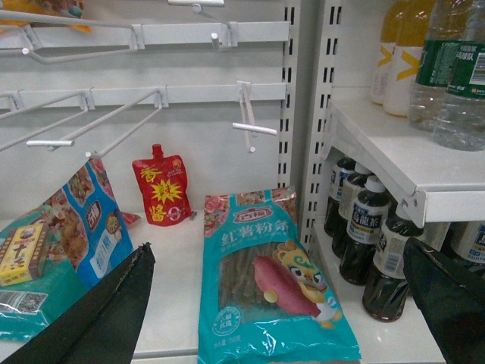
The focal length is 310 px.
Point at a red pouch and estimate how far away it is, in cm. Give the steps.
Location: (161, 174)
Edges: (152, 145), (174, 224)
Apparent size = √((174 - 152)² + (224 - 145)²) = 82 px
Physical size ≈ 17.2 cm
Depth = focal length · physical size / apparent size = 310 · 17.2 / 82 = 65.0 cm
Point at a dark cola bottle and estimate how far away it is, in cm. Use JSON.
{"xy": [371, 204], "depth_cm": 48.3}
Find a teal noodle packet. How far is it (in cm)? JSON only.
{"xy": [270, 307], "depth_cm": 40.8}
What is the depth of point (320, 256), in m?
0.659
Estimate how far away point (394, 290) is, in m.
0.458
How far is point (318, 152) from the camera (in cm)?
64.6
